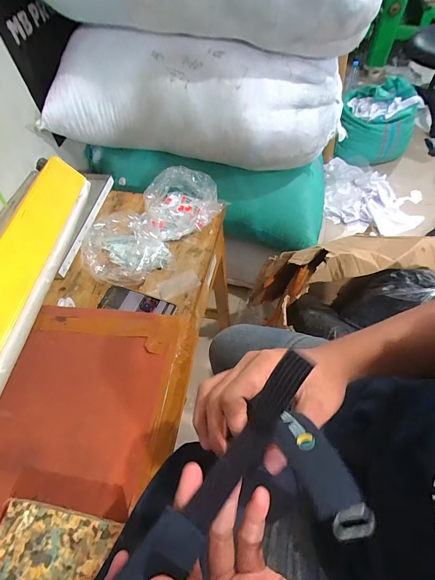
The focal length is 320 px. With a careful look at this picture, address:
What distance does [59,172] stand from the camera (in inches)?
11.56

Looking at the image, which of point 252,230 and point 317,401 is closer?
point 317,401

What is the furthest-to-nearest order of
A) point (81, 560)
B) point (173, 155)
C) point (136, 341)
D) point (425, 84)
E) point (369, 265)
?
point (425, 84), point (173, 155), point (369, 265), point (136, 341), point (81, 560)

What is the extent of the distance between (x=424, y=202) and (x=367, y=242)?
0.885 metres

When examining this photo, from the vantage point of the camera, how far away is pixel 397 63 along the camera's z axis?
2.036 m

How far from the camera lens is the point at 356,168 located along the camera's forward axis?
1.799 meters

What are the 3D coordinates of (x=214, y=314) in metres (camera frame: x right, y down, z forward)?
(-0.014, 0.103, 1.328)

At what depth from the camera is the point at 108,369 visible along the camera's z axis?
468mm

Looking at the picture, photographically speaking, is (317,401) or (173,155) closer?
(317,401)

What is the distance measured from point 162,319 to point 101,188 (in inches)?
23.19

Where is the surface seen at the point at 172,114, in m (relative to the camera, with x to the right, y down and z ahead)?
(-0.131, -0.517, 0.933)

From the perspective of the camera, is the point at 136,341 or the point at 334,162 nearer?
the point at 136,341

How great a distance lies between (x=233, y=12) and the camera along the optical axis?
2.469ft

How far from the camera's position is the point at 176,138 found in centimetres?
98.8

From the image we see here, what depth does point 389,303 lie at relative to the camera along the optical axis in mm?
951

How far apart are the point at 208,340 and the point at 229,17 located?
1103 millimetres

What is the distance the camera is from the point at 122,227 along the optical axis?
768 mm

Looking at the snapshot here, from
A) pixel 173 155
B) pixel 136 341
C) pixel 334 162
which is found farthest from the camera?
pixel 334 162

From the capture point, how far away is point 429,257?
99.3cm

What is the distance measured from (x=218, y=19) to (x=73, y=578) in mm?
1084

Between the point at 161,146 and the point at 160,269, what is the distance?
1.733 ft

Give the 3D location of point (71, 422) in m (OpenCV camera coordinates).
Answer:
(-0.200, 0.180, 0.433)

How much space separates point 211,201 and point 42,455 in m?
0.632
